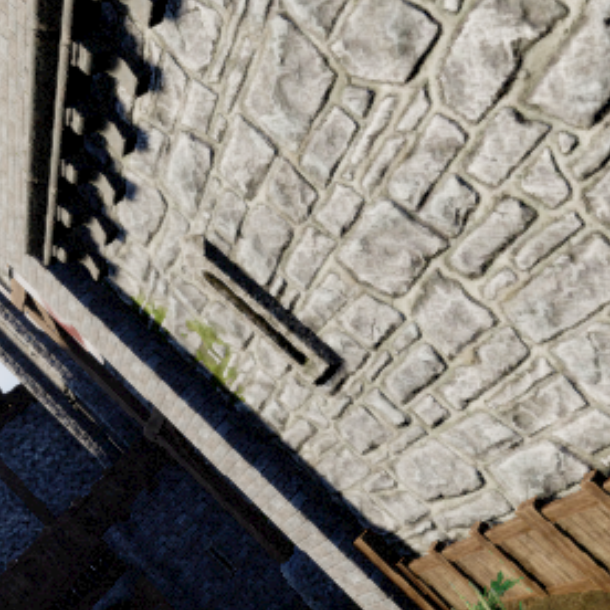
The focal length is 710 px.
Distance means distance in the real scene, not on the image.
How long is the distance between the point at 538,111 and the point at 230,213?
3825 millimetres

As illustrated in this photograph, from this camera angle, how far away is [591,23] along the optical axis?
4.82 metres

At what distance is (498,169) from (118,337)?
6.97 meters

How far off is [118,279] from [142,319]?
0.77 metres

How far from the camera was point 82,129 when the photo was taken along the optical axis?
8.34 m

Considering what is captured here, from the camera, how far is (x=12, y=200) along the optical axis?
33.8 ft

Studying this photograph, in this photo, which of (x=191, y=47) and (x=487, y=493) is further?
(x=487, y=493)

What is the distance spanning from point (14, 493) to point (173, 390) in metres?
15.4

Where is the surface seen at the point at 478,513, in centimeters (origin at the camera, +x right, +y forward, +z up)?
(198, 889, -244)

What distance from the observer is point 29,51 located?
7648 millimetres

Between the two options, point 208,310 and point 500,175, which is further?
point 208,310

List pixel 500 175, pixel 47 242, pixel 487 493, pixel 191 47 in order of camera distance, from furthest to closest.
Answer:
1. pixel 47 242
2. pixel 487 493
3. pixel 191 47
4. pixel 500 175

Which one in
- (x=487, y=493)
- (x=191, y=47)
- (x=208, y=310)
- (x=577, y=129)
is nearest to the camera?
(x=577, y=129)

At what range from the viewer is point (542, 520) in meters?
7.85

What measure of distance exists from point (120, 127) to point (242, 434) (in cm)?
504

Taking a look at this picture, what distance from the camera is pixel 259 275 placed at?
28.2 feet

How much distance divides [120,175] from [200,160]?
1686mm

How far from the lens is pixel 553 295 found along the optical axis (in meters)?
6.33

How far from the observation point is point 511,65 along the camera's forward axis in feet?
17.3

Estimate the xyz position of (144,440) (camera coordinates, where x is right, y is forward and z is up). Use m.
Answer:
(-4.29, 18.44, -3.55)

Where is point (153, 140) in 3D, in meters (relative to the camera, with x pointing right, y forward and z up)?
(-1.84, 8.23, 1.98)

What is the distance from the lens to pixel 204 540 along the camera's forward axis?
17.8 m

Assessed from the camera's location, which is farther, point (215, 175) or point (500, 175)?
point (215, 175)
